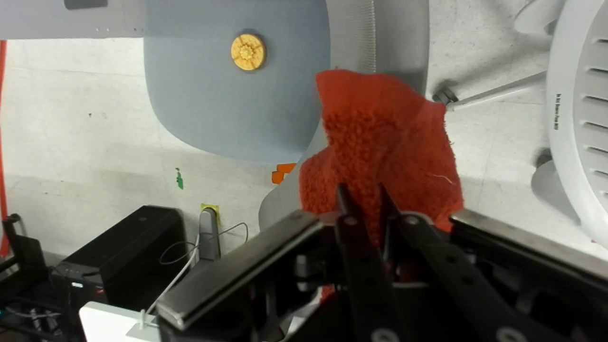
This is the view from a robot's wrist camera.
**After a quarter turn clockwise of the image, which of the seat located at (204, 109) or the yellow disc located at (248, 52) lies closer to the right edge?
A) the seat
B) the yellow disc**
B

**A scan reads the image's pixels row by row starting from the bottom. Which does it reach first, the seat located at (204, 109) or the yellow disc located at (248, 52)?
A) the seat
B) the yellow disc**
A

